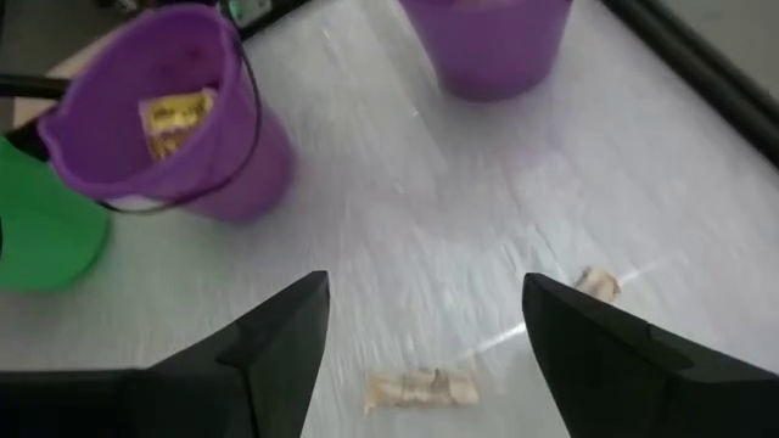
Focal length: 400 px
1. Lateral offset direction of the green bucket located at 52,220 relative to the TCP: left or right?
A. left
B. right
A. left
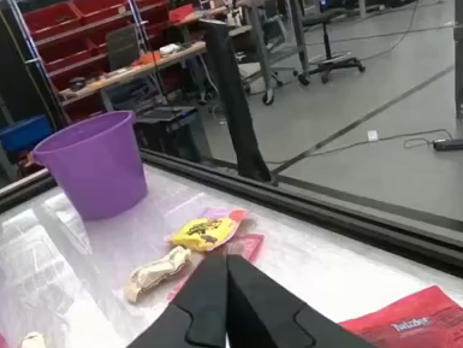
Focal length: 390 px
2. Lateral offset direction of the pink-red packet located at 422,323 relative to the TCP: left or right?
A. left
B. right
B. right
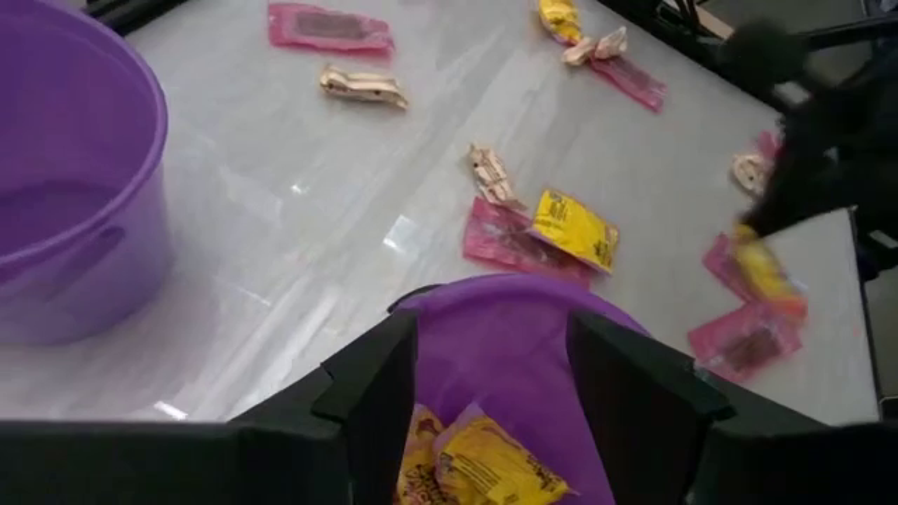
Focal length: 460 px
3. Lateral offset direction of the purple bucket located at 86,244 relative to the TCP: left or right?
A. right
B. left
B. left
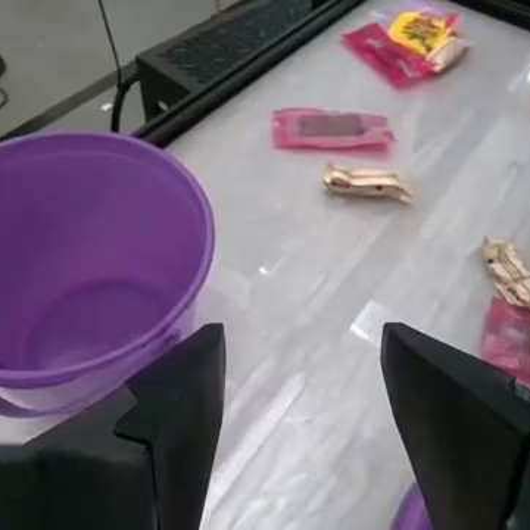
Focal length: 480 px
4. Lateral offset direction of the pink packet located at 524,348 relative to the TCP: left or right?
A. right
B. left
A. right
